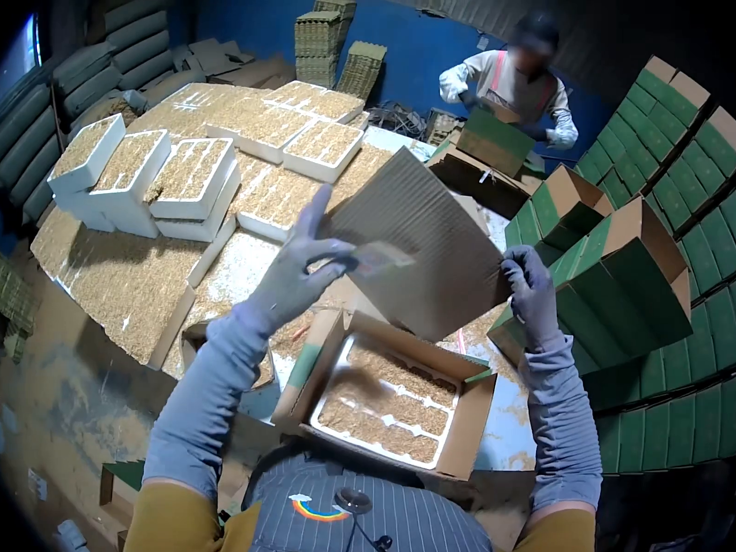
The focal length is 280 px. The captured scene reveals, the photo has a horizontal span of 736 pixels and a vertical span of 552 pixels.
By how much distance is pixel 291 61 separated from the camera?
2.373m

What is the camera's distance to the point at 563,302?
1.619ft

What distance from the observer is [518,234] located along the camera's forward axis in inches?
34.85

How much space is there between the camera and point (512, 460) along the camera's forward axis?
58.0cm

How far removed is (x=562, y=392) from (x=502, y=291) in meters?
0.161

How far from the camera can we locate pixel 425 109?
252.8cm

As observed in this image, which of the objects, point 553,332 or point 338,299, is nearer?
point 553,332

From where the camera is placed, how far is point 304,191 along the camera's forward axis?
810 millimetres

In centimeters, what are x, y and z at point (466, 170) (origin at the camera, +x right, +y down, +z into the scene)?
(34.1, -37.0, 90.0)

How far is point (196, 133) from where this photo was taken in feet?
2.895

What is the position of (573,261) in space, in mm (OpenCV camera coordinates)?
(438, -29, 490)

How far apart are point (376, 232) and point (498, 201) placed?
2.505 ft

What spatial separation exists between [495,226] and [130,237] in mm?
1244

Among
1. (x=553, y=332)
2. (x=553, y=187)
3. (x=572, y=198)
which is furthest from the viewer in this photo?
(x=553, y=187)

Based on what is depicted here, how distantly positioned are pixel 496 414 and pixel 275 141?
41.56 inches

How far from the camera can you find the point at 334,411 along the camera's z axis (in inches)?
16.34

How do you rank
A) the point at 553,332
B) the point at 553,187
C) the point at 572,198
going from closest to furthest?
1. the point at 553,332
2. the point at 572,198
3. the point at 553,187

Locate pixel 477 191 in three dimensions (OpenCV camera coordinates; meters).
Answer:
(0.390, -0.303, 0.926)

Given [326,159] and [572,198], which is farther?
[326,159]

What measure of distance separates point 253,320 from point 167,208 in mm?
513

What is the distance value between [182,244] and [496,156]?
105.5 cm

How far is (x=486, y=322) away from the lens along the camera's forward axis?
2.536 ft
